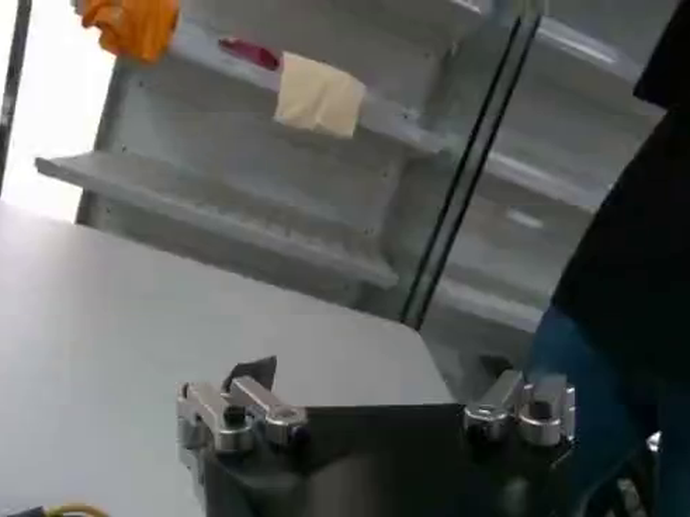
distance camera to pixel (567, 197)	122 centimetres
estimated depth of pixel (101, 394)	32 centimetres
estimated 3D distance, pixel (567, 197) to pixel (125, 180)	114 centimetres
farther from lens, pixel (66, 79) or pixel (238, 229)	pixel (66, 79)
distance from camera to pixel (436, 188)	117 centimetres
